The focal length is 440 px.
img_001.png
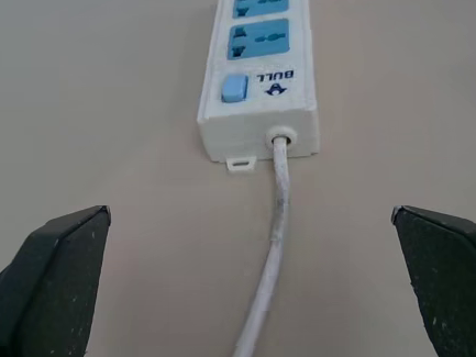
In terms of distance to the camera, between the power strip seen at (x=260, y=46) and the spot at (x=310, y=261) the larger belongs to the power strip seen at (x=260, y=46).
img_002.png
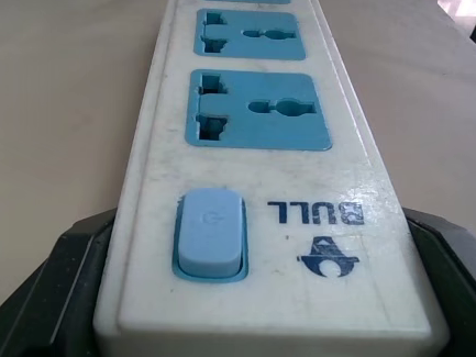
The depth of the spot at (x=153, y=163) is 89 mm.
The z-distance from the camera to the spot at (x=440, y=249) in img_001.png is 85 mm.
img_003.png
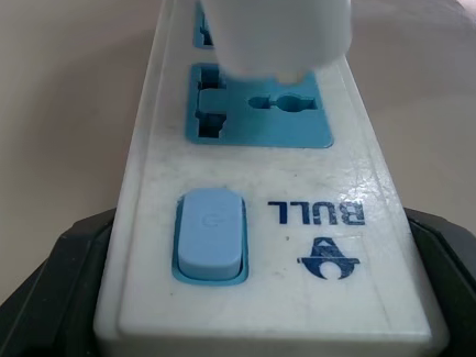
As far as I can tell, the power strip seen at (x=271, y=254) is 76 mm from the camera.
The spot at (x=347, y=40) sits 80 mm from the camera.
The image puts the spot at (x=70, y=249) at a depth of 73 mm.
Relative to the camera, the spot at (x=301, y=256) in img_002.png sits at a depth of 75 mm.
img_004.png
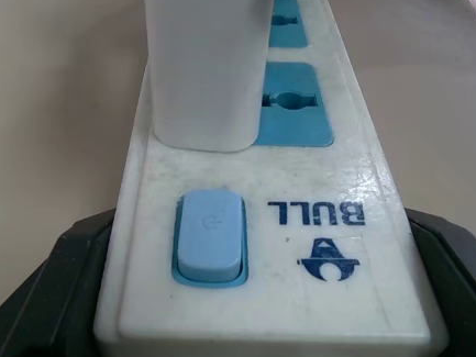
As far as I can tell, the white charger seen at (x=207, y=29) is 73 mm from the camera.
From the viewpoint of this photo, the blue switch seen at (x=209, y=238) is 75 mm away.
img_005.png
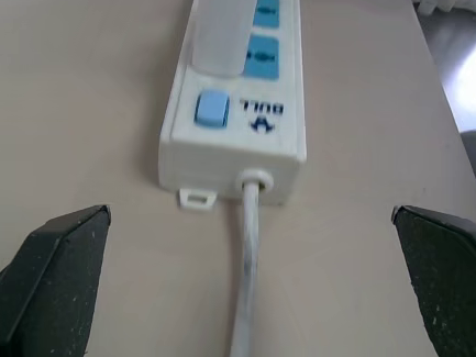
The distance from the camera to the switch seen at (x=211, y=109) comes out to 167 mm.
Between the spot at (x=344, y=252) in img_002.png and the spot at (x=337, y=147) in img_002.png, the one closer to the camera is the spot at (x=344, y=252) in img_002.png.
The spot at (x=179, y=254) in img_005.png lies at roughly 160 mm from the camera.
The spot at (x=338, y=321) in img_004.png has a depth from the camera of 70 mm.
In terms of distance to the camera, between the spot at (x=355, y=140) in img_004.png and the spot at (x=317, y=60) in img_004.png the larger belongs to the spot at (x=317, y=60) in img_004.png.
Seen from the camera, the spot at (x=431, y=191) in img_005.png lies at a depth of 206 mm.
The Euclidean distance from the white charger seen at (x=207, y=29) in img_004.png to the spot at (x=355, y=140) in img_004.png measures 47 mm.
